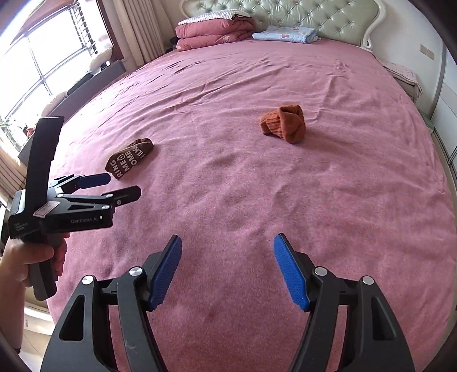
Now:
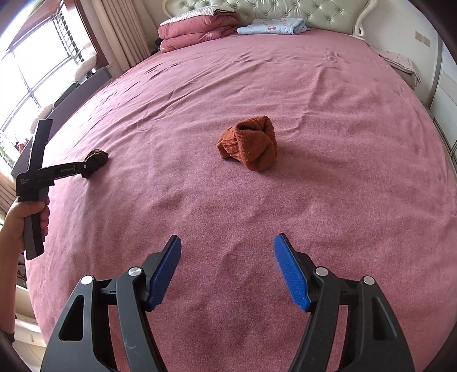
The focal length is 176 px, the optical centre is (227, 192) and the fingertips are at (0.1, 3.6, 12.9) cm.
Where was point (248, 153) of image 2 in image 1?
[287, 128]
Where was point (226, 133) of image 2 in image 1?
[269, 115]
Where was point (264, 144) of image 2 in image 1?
[297, 123]
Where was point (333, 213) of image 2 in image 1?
[345, 172]
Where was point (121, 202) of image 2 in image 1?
[172, 162]
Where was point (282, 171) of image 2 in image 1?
[307, 144]
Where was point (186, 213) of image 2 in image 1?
[239, 168]
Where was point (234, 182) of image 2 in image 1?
[274, 148]
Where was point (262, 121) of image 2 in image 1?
[296, 108]
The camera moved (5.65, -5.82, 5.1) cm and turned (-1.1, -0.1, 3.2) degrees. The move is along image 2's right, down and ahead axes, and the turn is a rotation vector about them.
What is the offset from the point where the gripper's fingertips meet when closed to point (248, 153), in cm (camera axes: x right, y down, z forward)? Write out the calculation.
Same point in image 1: (287, 128)
Lens distortion: too large to triangulate
Depth by eye ≈ 16.3 cm
Right of the camera = (x - centre x) * depth / focal length = (248 - 227) * 16.3 / 176 = 1.9 cm
Down from the camera = (y - centre y) * depth / focal length = (153 - 192) * 16.3 / 176 = -3.6 cm
From the fingertips = (right, down, depth) - fingertips = (1.9, -3.6, 16.3) - (0.1, 3.6, 12.9) = (1.8, -7.2, 3.4) cm
Would closing now pinch that exact spot? no
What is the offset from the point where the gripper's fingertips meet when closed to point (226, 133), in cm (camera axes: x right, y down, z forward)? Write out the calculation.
Same point in image 1: (269, 115)
Lens distortion: too large to triangulate
Depth by eye ≈ 18.5 cm
Right of the camera ≈ 0.0 cm
Down from the camera ≈ -6.4 cm
From the fingertips = (right, down, depth) - fingertips = (0.0, -6.4, 18.5) - (0.1, 3.6, 12.9) = (-0.1, -10.0, 5.6) cm
Would closing now pinch that exact spot? no
